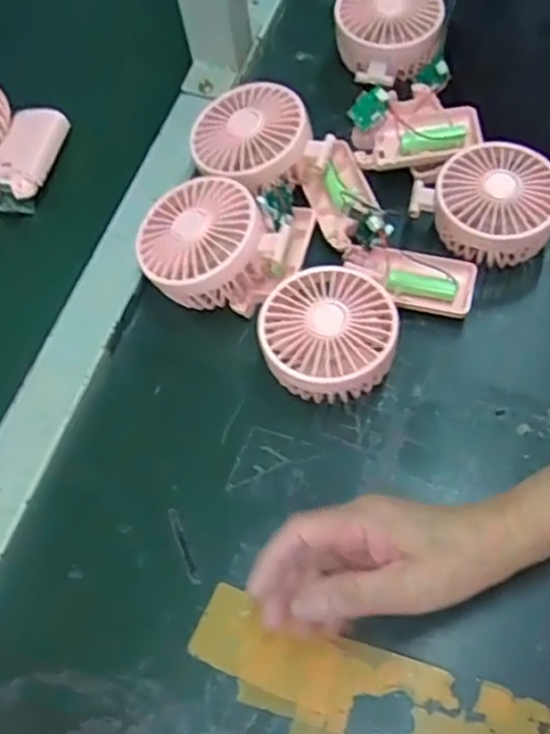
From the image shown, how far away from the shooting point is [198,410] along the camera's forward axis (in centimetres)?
45.2

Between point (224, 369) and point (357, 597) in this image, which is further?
point (224, 369)

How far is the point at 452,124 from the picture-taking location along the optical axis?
51.8 cm

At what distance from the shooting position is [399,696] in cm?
33.8

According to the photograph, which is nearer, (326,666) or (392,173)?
(326,666)

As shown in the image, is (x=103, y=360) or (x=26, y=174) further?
(x=26, y=174)

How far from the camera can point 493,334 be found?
1.476 ft

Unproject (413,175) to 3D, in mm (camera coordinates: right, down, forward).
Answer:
(110, -147, 523)

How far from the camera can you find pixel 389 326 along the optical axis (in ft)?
1.362

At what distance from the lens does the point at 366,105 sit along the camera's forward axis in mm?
509

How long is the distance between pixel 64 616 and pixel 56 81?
1.374ft

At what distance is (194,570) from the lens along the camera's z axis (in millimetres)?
393

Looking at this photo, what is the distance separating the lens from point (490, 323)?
459mm

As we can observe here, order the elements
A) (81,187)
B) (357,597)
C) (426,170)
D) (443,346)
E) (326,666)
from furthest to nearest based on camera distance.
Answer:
(81,187), (426,170), (443,346), (326,666), (357,597)

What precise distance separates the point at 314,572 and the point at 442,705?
0.340ft

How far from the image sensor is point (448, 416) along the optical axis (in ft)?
1.388

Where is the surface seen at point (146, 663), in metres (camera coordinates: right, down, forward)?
(-0.073, 0.171, 0.369)

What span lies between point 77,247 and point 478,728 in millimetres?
470

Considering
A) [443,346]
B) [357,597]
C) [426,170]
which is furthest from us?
[426,170]

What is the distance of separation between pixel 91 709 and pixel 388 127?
45.1cm

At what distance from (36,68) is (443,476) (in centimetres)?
45.5

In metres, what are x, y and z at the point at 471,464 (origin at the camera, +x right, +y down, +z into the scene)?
(0.126, 0.062, 0.402)

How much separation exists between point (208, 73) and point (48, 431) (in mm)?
339
